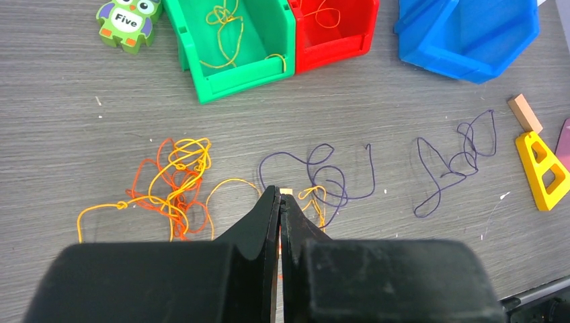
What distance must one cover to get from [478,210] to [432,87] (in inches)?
8.13

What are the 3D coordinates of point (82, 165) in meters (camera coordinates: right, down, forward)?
(-0.207, 0.003, 0.294)

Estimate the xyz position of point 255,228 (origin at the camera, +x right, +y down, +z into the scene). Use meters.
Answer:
(-0.009, 0.021, 0.092)

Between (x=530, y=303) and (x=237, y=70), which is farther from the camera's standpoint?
(x=530, y=303)

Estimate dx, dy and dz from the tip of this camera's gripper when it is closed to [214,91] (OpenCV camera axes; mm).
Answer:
(-73, -95, 163)

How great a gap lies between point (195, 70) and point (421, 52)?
0.996ft

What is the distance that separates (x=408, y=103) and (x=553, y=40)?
0.419 meters

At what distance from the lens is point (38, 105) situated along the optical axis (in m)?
0.291

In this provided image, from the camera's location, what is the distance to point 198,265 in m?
0.032

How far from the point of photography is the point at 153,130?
1.054ft

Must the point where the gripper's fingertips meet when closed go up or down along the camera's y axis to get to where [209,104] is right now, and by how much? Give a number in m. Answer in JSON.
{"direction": "up", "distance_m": 0.087}

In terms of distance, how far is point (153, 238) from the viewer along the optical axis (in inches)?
11.97

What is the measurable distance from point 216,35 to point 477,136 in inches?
17.21

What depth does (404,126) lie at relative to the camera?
1.417 ft

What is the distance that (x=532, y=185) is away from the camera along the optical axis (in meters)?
0.494

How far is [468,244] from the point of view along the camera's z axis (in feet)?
1.427

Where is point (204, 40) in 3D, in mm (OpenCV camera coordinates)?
(-98, -148, 352)

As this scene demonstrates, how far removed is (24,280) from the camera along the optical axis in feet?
0.870

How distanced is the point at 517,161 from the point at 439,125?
17.4 centimetres

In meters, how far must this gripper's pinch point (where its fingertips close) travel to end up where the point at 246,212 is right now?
0.199

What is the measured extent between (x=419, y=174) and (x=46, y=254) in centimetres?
45.8

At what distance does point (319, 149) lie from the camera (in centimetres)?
38.2

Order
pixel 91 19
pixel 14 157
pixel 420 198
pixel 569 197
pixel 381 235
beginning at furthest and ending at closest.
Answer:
pixel 569 197 → pixel 420 198 → pixel 381 235 → pixel 91 19 → pixel 14 157

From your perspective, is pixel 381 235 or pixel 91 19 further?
pixel 381 235

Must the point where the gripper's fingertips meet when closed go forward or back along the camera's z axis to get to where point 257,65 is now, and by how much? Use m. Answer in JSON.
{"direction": "forward", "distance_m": 0.173}

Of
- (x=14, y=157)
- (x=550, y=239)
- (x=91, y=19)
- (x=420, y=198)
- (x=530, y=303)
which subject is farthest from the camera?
(x=550, y=239)

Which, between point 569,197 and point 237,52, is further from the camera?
point 569,197
